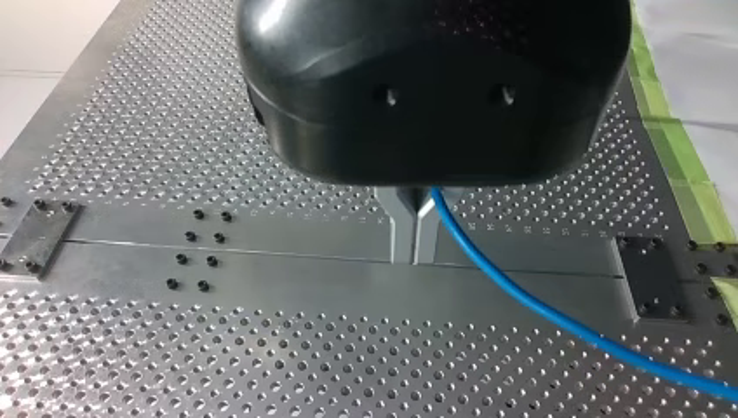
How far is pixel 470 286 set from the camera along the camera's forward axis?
0.524 meters

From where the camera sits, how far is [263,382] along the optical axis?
1.492ft

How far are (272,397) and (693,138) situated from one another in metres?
0.604

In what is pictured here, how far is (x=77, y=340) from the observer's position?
476 millimetres

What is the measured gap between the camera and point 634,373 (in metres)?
0.471

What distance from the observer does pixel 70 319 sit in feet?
1.604

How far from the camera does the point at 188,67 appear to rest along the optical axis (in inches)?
29.70

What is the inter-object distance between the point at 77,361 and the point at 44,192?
8.99 inches

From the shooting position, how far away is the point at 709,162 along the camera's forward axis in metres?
0.650

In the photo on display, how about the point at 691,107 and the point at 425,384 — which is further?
the point at 691,107

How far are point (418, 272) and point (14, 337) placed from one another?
376 mm

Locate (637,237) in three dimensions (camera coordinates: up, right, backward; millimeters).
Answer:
(-13, 279, -563)

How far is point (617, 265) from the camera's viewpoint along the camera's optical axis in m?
0.545

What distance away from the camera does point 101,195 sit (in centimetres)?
59.1

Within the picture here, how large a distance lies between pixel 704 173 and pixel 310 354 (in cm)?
51.4

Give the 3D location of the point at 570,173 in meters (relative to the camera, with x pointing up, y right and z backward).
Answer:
(0.063, 0.233, -0.634)

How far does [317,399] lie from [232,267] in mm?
165

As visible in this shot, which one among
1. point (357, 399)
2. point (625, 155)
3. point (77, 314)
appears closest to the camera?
point (357, 399)

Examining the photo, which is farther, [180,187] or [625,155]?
[625,155]

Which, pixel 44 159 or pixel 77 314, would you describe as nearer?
pixel 77 314

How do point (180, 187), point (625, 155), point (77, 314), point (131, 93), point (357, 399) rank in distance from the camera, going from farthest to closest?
point (131, 93) → point (625, 155) → point (180, 187) → point (77, 314) → point (357, 399)

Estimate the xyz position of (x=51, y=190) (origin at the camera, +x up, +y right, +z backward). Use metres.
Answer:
(0.039, -0.362, -0.594)

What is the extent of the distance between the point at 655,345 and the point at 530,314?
0.114 meters
